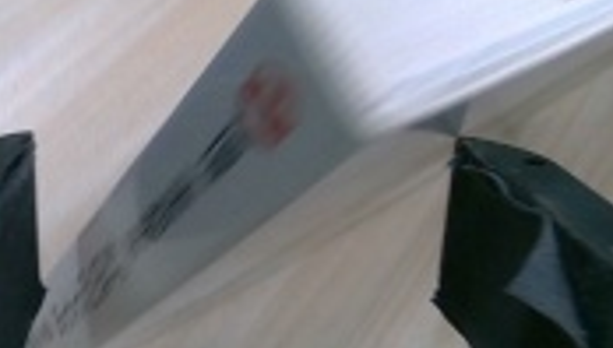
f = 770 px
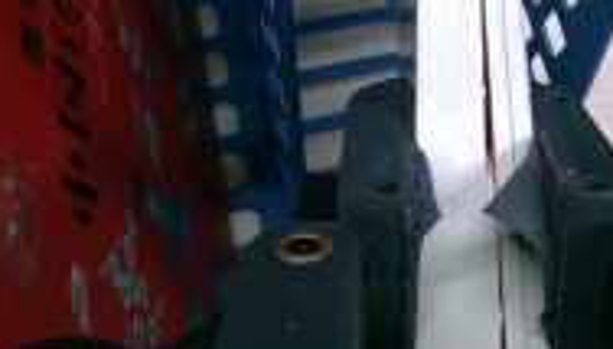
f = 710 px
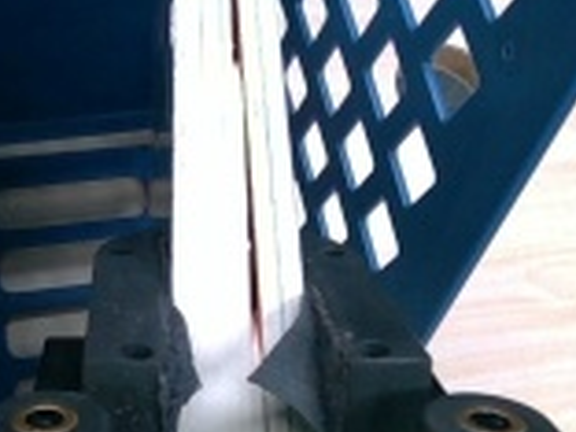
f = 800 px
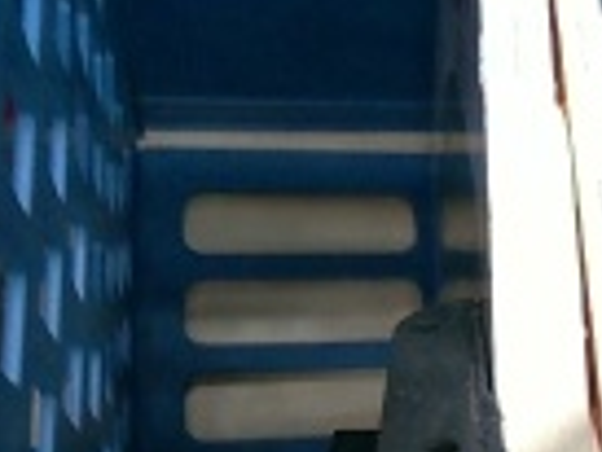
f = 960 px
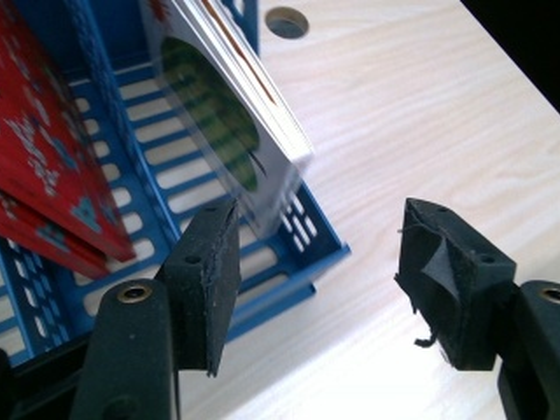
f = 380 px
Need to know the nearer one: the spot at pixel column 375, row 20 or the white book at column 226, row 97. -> The white book at column 226, row 97
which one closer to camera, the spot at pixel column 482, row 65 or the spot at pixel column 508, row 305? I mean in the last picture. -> The spot at pixel column 508, row 305
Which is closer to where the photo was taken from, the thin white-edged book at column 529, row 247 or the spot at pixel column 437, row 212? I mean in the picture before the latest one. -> The thin white-edged book at column 529, row 247
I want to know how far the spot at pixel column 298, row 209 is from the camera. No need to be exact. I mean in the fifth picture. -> About 0.26 metres
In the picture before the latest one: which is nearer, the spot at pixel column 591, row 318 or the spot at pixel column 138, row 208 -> The spot at pixel column 591, row 318
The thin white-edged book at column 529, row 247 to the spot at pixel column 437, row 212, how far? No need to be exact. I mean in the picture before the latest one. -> About 0.15 metres
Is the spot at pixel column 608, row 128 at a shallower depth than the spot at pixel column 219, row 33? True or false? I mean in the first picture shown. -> False
